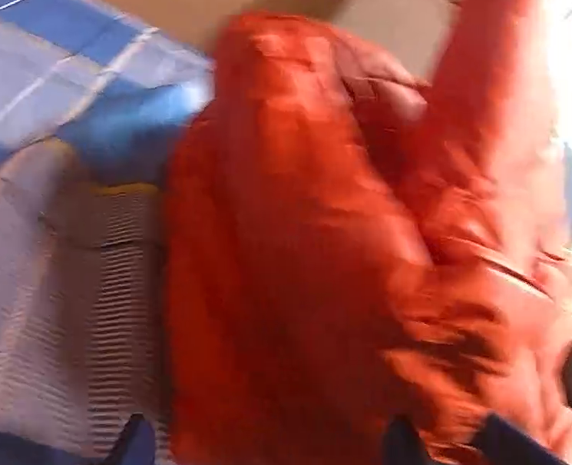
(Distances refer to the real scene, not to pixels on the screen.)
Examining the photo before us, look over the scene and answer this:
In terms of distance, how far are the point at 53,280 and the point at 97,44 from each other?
281mm

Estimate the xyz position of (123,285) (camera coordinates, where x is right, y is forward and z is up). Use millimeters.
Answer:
(-69, 191, -21)

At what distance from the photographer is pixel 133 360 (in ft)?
0.55

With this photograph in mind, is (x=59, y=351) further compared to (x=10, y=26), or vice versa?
(x=10, y=26)

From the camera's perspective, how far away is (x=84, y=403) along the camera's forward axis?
0.480 feet

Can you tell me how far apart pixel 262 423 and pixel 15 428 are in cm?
8.9

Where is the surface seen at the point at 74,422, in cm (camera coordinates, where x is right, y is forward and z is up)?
(-7.2, 13.9, -6.2)

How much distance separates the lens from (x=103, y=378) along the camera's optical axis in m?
0.16

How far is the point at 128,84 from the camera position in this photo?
35.0 cm

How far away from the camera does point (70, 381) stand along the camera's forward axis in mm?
149

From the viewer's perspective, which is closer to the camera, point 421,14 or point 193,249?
point 193,249

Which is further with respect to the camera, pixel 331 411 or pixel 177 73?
pixel 177 73

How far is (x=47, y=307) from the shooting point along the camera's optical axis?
16.5 centimetres

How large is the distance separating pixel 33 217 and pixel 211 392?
0.357 ft

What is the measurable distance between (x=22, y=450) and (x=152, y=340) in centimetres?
6.9

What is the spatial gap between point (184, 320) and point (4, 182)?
0.336 ft

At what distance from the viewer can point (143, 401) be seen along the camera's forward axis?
15.8 cm

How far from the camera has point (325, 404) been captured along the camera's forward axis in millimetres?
156

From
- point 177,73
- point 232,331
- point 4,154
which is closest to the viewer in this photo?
point 232,331

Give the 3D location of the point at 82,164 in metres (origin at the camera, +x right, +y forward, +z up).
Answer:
(-0.105, 0.230, 0.038)

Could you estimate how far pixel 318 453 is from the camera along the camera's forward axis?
159 mm

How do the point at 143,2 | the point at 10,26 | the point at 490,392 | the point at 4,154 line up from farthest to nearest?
the point at 143,2
the point at 10,26
the point at 4,154
the point at 490,392

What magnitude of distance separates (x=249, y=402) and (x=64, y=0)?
44.3 cm
